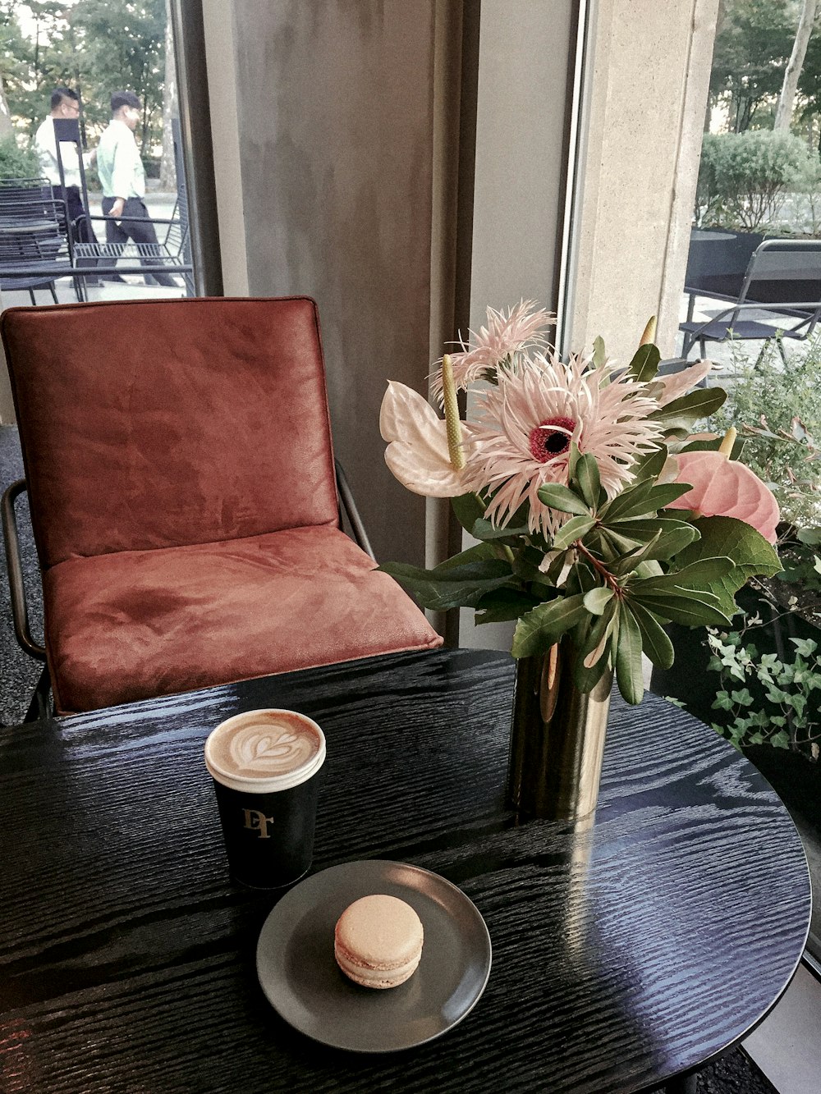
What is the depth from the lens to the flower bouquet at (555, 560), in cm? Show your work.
Opposite edges: (545, 310), (545, 817)
Real size across the view ≈ 37.5 cm
Apparent size = 817 - 310 = 507 px
Focal length ≈ 890 px
Depth = focal length · real size / apparent size = 890 · 37.5 / 507 = 65.8 cm
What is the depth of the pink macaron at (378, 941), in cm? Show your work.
Opposite edges: (378, 894), (378, 989)
Real size across the view ≈ 6.7 cm
Apparent size = 989 - 894 = 95 px
Depth = focal length · real size / apparent size = 890 · 6.7 / 95 = 62.8 cm
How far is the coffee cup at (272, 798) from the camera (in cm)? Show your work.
Opposite edges: (265, 708), (265, 888)
Real size across the view ≈ 14.6 cm
Apparent size = 888 - 708 = 180 px
Depth = focal length · real size / apparent size = 890 · 14.6 / 180 = 72.2 cm
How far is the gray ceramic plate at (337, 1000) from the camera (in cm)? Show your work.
Opposite edges: (255, 957), (491, 957)
Real size across the view ≈ 17.3 cm
Apparent size = 491 - 255 = 236 px
Depth = focal length · real size / apparent size = 890 · 17.3 / 236 = 65.2 cm
